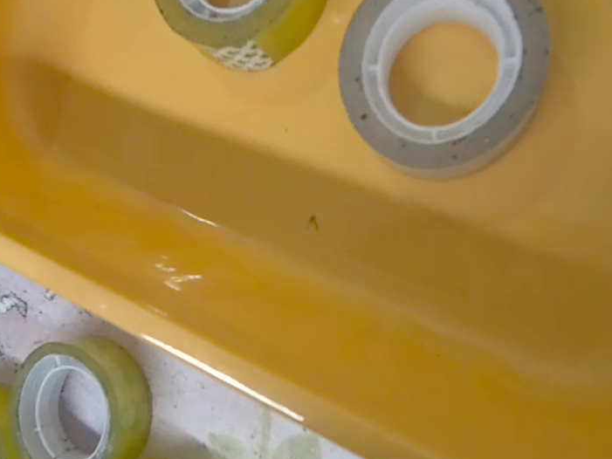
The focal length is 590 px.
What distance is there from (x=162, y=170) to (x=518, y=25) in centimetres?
10.4

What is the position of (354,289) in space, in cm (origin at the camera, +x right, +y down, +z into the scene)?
(1.2, 1.5, 16.1)

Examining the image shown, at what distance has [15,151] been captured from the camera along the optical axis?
0.19 m

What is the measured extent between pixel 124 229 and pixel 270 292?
0.153ft

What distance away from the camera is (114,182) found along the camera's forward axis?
185mm

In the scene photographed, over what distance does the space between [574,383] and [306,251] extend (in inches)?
2.83

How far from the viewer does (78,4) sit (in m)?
0.20

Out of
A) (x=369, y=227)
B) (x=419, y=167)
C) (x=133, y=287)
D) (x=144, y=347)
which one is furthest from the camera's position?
(x=144, y=347)

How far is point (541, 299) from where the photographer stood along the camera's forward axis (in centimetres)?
14.8

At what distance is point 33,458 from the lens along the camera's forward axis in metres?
0.17

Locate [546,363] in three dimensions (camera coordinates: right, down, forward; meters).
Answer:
(0.056, 0.030, 0.146)

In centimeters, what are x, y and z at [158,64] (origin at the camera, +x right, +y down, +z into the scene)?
(-4.7, -4.8, 18.4)

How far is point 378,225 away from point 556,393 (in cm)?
5.7

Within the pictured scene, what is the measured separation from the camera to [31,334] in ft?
0.64

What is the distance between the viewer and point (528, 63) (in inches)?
5.34

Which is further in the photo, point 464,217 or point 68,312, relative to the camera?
point 68,312

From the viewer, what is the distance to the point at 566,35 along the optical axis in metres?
0.15

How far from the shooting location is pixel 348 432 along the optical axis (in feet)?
0.32

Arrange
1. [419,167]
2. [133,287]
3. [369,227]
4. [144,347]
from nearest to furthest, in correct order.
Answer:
[133,287], [419,167], [369,227], [144,347]

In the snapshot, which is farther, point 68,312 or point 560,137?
point 68,312

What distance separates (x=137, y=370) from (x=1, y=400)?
0.05 metres

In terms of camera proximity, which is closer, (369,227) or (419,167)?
(419,167)

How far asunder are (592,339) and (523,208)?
0.03 m
